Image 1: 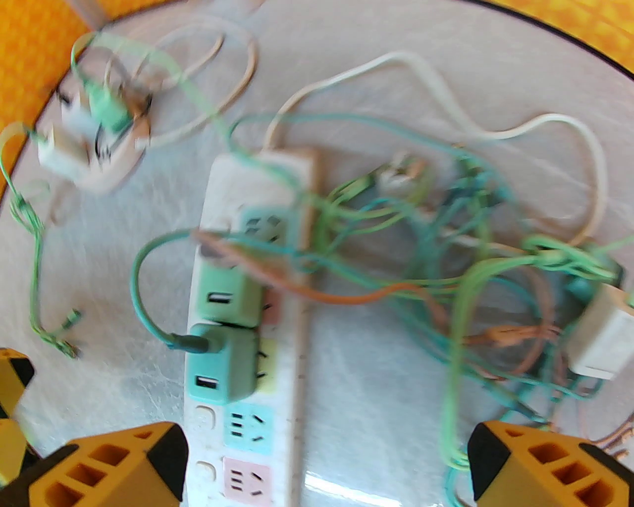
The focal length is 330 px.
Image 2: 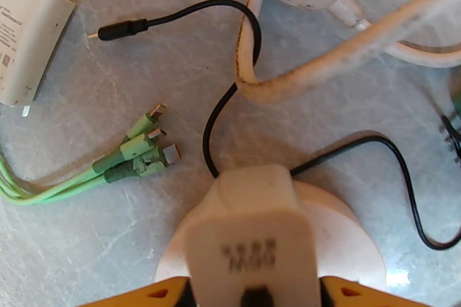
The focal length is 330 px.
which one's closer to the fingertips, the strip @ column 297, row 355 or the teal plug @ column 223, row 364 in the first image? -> the teal plug
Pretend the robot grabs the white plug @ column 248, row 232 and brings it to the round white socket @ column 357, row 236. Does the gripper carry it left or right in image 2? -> right
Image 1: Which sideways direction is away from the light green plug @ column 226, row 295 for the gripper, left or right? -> right
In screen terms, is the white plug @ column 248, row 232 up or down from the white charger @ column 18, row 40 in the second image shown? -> down
